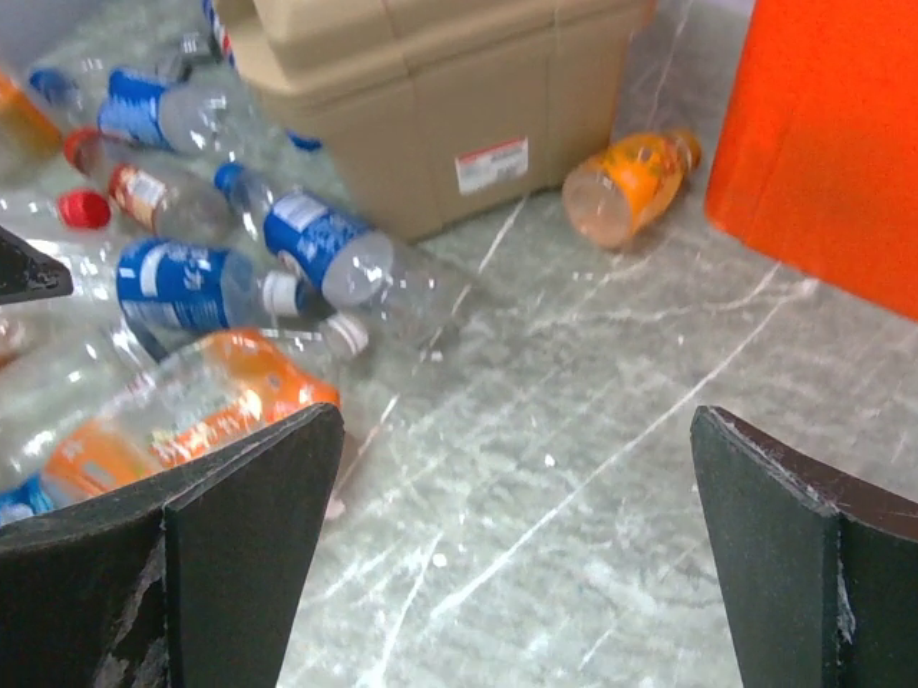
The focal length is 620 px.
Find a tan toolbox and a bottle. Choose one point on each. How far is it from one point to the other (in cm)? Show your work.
Tan toolbox: pixel (451, 93), depth ~ 36.4 cm
Bottle: pixel (620, 189), depth ~ 42.6 cm
Difference in the image plane ~ 11.5 cm
Depth difference = 42.6 - 36.4 = 6.2 cm
Distance = sqrt(difference in the image plane**2 + depth difference**2) = sqrt(11.5**2 + 6.2**2) = 13.1 cm
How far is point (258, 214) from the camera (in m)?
0.47
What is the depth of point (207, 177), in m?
0.53
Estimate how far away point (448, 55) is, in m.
0.34
